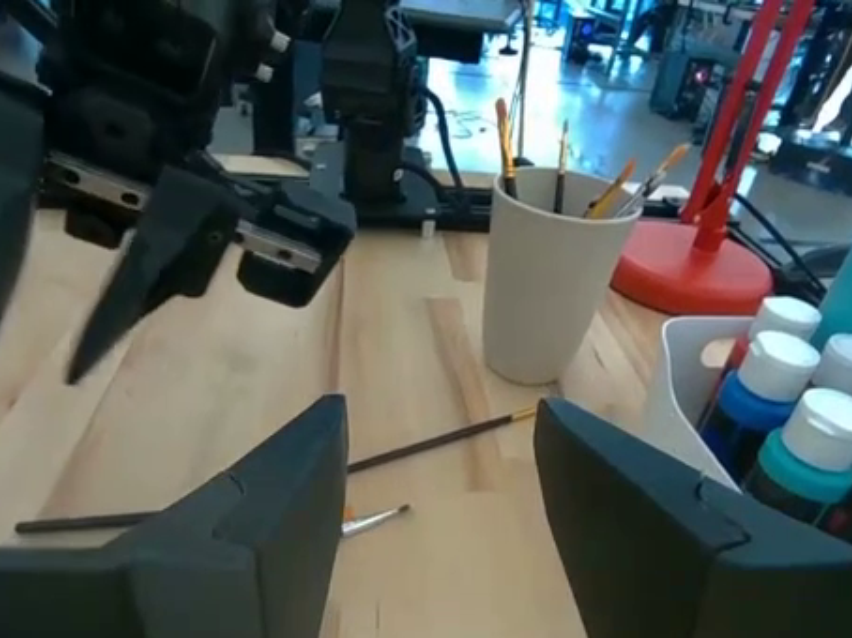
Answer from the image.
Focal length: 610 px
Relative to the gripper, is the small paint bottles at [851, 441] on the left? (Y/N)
N
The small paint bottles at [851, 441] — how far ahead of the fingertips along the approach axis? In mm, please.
104 mm
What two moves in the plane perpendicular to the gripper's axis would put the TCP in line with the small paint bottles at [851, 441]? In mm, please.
right: 161 mm, down: 59 mm
